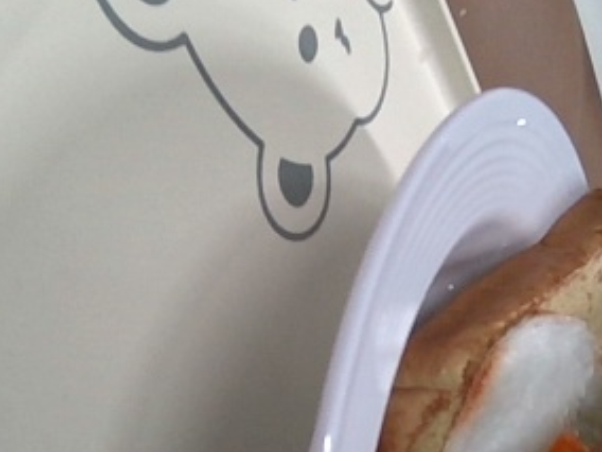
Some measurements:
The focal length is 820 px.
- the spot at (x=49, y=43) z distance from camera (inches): 6.6
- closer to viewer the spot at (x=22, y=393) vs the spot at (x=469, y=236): spot at (x=22, y=393)
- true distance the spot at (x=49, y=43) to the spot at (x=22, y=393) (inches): 2.6
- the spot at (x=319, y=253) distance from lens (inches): 9.6
